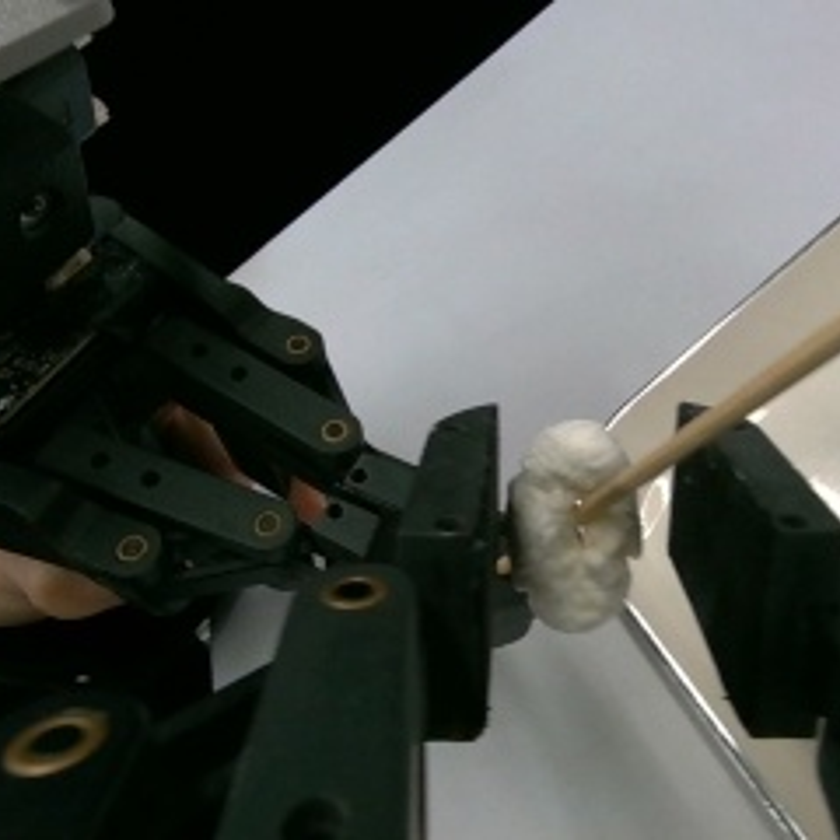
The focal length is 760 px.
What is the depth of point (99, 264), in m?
0.147
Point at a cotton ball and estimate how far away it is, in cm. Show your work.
Pixel: (568, 558)
Endpoints: (570, 421), (579, 631)
Size in the image = sqrt((579 - 570)**2 + (631 - 421)**2) = 210 px
Actual size ~ 2.5 cm
Depth = focal length * actual size / size in the image = 760 * 2.5 / 210 = 9.0 cm
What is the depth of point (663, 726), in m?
0.149
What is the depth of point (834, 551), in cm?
6.9
